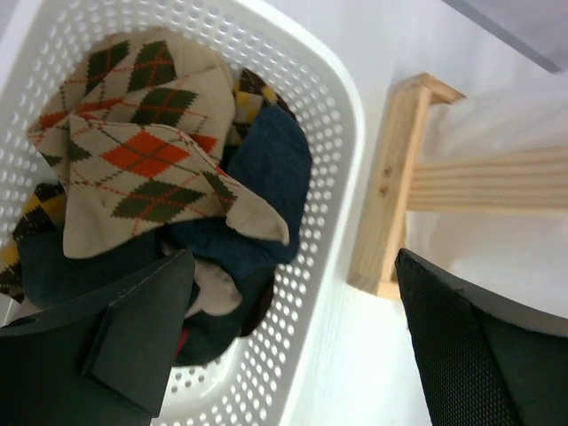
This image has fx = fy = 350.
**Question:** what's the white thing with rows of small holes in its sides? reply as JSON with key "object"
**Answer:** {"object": "laundry basket"}

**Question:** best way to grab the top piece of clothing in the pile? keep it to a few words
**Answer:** Pinch a raised fold, lift gently

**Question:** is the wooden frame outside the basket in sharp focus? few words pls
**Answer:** No, it's a bit blurry

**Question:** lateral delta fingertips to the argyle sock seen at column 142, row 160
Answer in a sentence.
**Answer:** Taken left-right from the claw, the argyle sock seen at column 142, row 160 is located 10.0 cm left.

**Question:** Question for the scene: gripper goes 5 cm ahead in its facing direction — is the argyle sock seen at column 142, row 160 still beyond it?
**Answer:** yes

